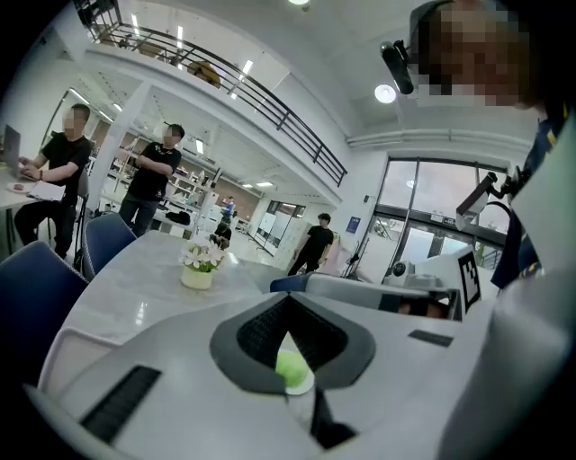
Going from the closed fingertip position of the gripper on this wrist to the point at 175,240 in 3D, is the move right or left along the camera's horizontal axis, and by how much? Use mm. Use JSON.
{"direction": "left", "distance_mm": 724}

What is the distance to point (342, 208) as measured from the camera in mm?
4009

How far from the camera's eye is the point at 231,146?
11.268 feet

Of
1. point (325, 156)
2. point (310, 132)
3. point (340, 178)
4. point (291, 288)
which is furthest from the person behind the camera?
point (340, 178)

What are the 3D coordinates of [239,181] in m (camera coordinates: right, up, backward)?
(-2.070, 2.122, -5.683)

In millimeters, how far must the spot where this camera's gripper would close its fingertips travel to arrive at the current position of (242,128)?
2878

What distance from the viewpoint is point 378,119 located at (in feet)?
10.52

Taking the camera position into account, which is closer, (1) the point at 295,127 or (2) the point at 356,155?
(1) the point at 295,127

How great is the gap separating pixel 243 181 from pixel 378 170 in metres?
5.14

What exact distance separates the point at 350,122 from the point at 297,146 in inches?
105.45

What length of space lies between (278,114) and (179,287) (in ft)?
11.86

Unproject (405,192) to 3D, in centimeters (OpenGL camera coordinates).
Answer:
(325.3, 99.1, -297.5)

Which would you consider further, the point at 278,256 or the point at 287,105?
the point at 278,256

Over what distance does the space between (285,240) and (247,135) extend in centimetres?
345.2

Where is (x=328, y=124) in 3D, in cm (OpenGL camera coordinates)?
(129.8, 321.2, -348.3)

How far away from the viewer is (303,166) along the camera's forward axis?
305.7cm

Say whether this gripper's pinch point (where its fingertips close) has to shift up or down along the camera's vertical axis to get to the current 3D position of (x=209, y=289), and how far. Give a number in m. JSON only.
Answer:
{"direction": "down", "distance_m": 0.205}

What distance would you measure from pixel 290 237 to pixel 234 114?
3.77 m

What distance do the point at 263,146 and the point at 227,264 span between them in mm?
2451

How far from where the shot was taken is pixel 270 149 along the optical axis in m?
2.52

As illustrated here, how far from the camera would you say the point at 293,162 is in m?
2.89

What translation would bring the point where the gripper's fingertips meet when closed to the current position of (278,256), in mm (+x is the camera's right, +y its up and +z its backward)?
(-296, -942, -4682)

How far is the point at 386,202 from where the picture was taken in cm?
332.1

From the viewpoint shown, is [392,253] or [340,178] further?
[340,178]

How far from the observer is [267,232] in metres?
6.04

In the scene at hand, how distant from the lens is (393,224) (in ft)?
9.96

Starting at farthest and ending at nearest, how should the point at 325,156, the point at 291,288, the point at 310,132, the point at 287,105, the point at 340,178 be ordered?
the point at 340,178 → the point at 325,156 → the point at 310,132 → the point at 287,105 → the point at 291,288
